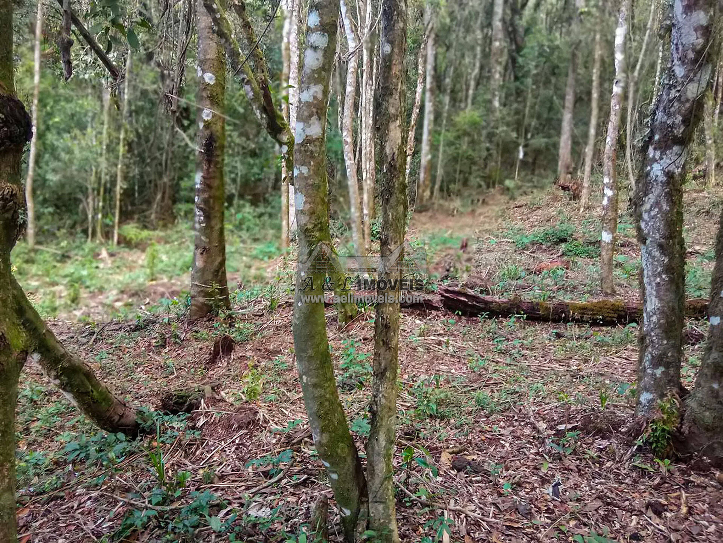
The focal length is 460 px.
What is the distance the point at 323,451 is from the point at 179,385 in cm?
294

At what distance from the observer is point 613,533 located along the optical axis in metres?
2.82

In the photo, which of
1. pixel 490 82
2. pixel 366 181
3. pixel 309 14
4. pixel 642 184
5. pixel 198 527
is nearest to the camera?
pixel 309 14

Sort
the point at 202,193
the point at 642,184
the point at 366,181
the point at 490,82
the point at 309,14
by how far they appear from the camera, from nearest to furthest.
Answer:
the point at 309,14
the point at 642,184
the point at 202,193
the point at 366,181
the point at 490,82

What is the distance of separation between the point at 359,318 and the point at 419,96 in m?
6.87

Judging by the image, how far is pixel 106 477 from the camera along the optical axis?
3328 mm

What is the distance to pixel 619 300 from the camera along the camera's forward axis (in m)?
6.31

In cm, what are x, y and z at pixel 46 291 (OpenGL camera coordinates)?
(-723, -45, -1058)

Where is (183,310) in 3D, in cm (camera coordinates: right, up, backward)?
(-259, -56, -674)

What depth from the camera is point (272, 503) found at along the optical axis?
297 centimetres

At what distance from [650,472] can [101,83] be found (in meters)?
10.2

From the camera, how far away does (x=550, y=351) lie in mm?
5320

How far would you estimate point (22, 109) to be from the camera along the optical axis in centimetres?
198

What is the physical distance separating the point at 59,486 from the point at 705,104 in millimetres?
5255

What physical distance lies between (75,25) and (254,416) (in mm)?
3077

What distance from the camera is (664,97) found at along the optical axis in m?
3.16

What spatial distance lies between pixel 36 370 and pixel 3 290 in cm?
477

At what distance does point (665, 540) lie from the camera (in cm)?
278

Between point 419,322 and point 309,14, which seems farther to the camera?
point 419,322

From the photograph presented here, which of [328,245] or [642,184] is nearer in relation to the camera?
[328,245]

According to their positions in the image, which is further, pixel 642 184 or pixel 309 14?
pixel 642 184

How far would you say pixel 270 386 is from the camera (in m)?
4.55

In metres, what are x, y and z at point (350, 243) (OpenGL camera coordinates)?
(-0.23, 0.57, -9.34)
